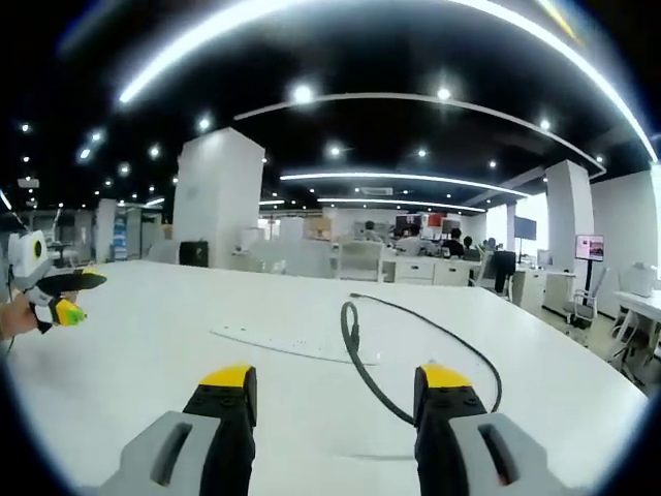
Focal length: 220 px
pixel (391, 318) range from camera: 0.470 m
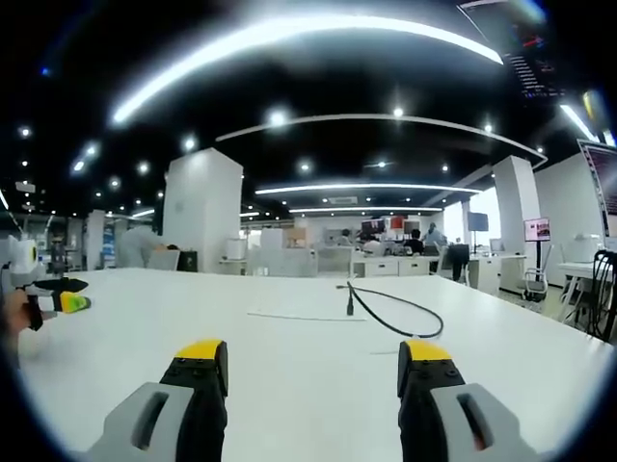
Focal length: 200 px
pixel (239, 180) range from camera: 3.560 m
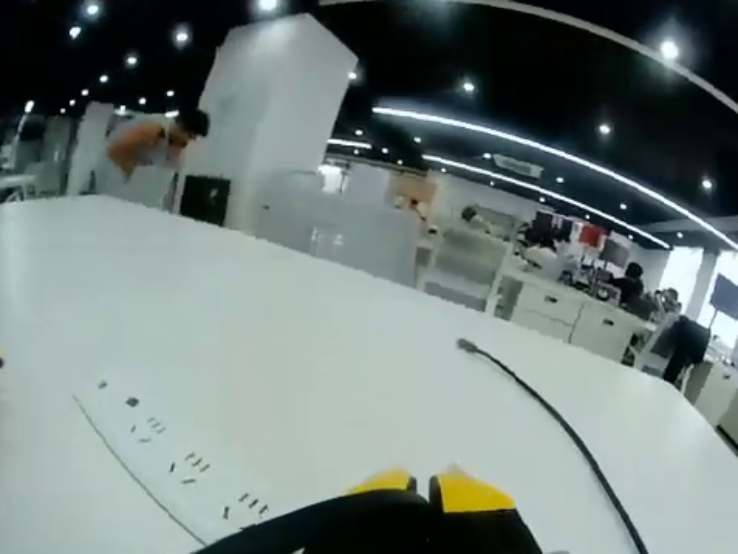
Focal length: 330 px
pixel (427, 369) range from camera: 0.354 m
